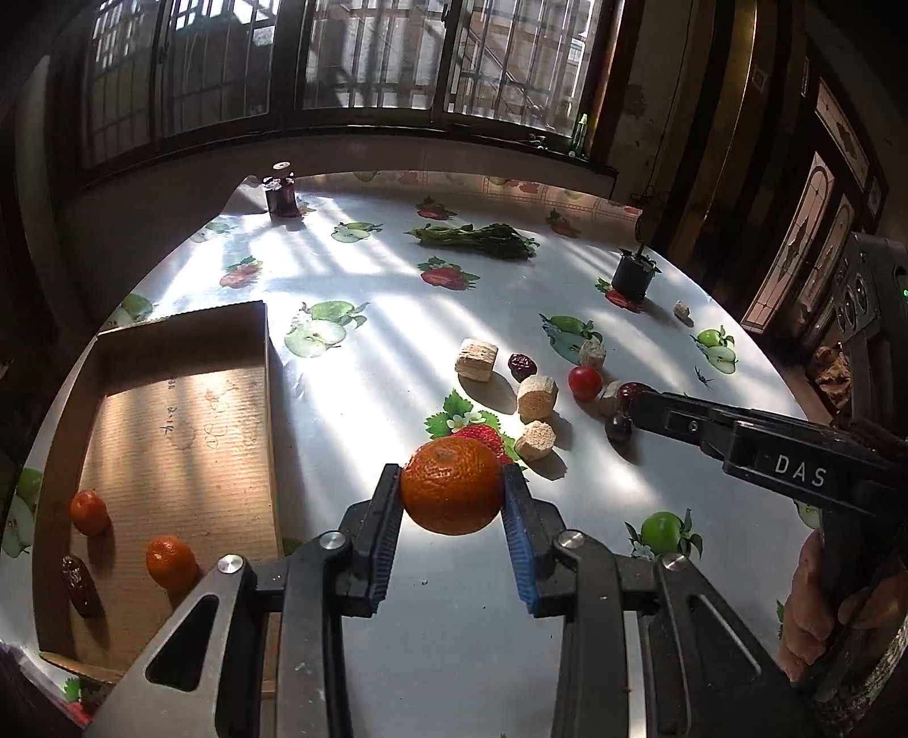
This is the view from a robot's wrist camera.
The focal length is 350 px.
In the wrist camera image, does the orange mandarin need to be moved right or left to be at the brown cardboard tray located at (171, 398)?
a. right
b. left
b. left
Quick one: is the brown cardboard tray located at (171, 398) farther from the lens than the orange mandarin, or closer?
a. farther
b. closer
a. farther
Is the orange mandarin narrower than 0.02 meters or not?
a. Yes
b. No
b. No
